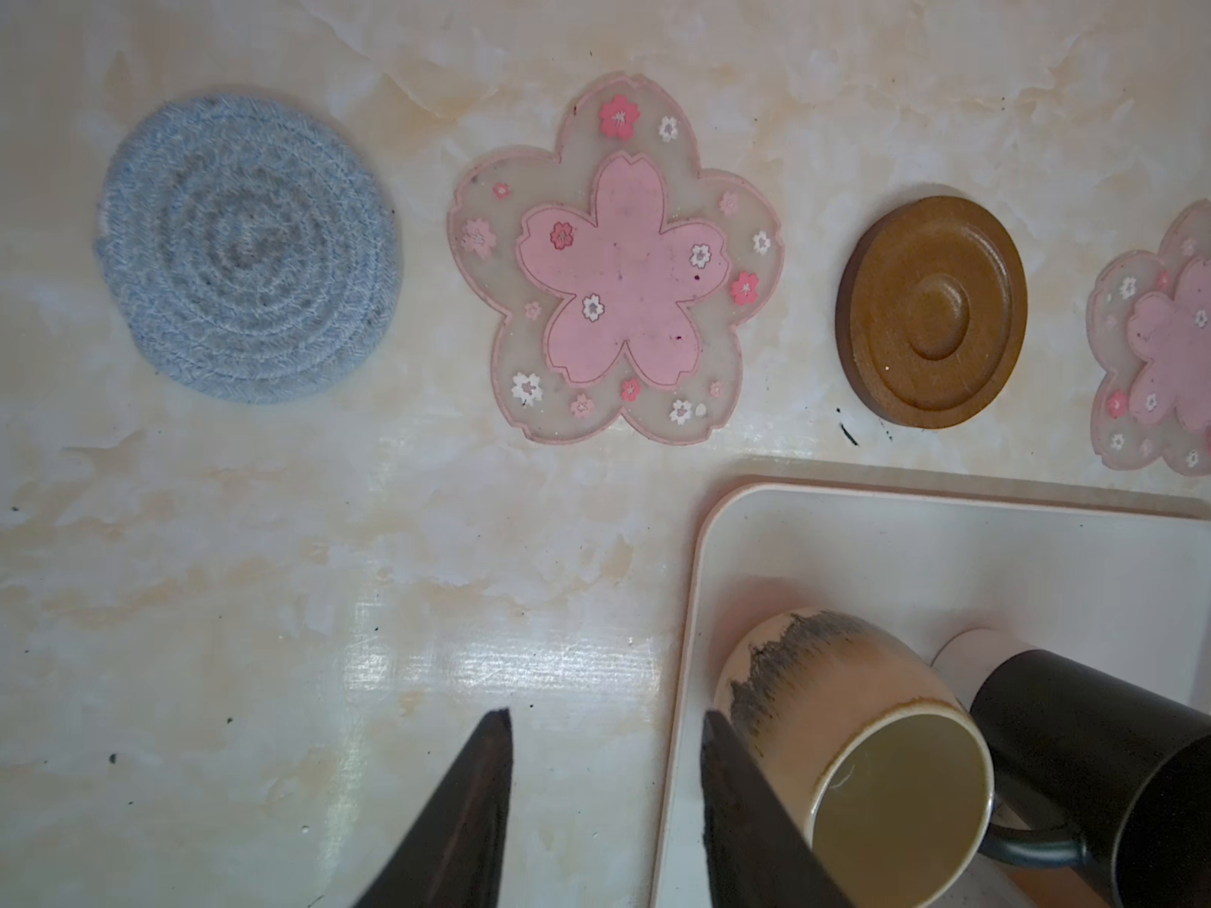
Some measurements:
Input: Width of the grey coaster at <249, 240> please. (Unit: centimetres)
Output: 10.4 cm.
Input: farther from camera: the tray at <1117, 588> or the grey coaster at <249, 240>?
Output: The tray.
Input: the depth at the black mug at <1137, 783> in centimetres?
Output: 19.9 cm.
